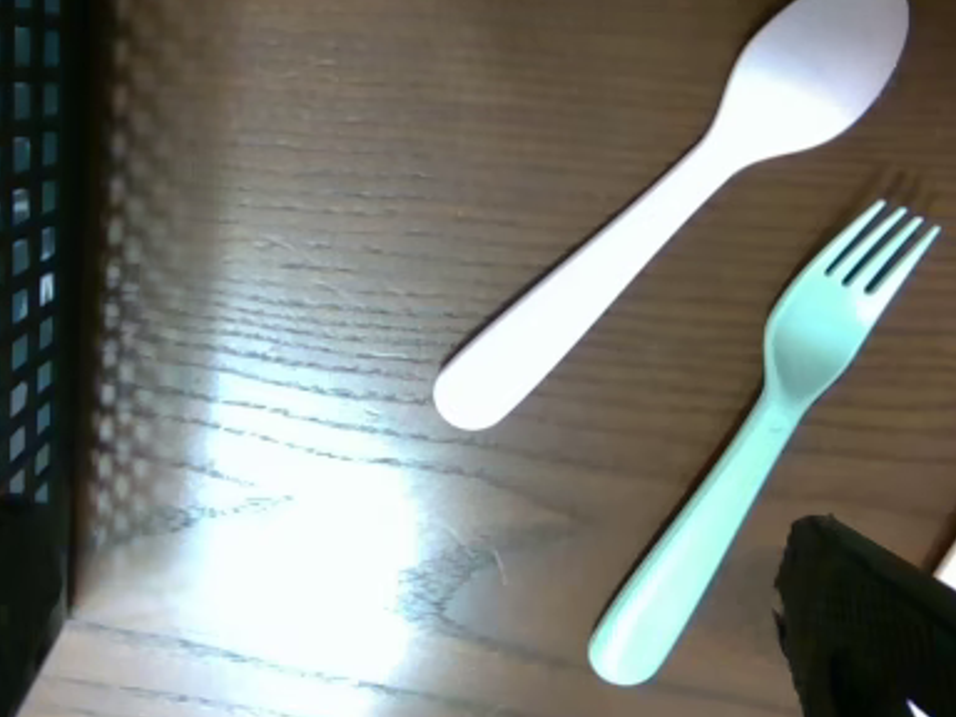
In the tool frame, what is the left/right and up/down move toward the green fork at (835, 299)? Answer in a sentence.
Move 11.3cm right and 2.5cm down.
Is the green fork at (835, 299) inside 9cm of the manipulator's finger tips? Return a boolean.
false
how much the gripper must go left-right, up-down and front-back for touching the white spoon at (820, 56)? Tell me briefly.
10.2cm right, 3.7cm up and 13.5cm forward, gripper frame.
